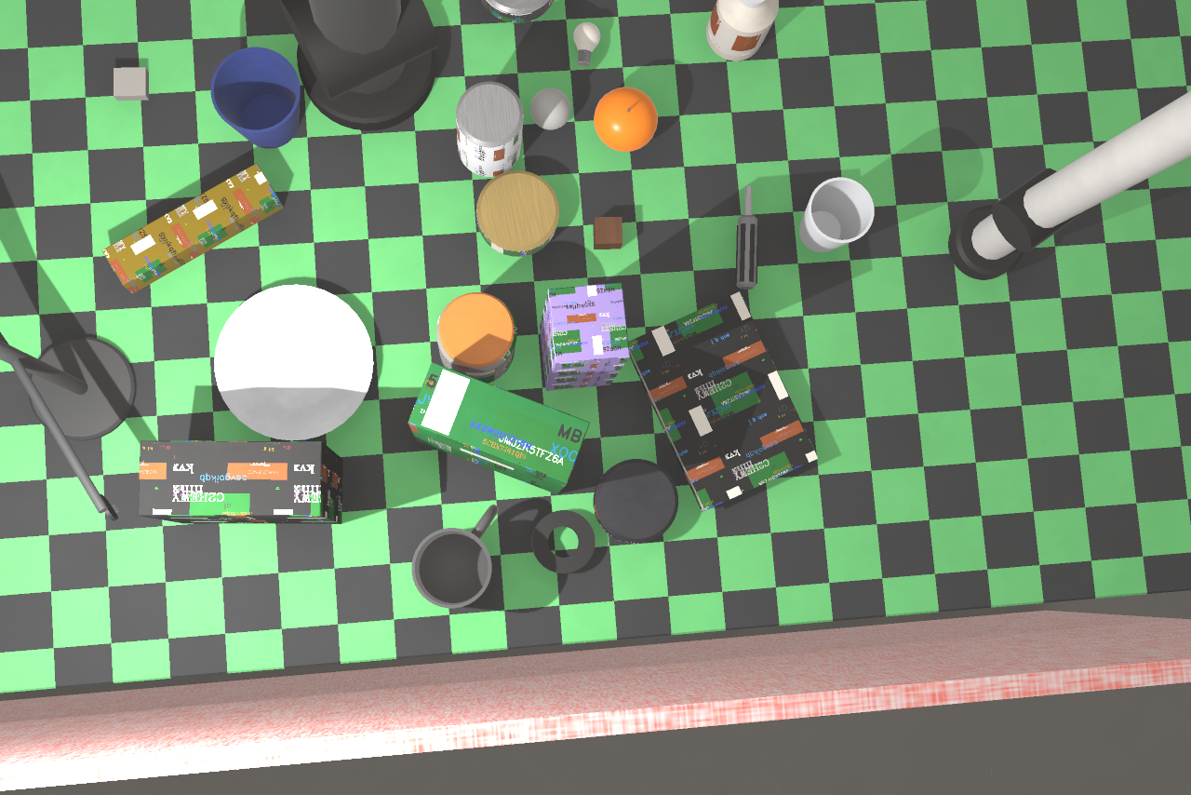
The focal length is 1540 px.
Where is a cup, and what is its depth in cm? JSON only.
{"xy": [836, 215], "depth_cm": 163.5}
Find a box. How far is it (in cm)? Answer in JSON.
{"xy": [583, 336], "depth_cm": 139.2}
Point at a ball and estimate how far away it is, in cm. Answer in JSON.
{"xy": [550, 109], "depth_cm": 159.0}
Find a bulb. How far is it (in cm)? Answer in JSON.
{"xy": [585, 42], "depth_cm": 161.9}
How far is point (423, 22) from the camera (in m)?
1.47
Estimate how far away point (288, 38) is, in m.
1.62
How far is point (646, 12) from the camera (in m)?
1.65
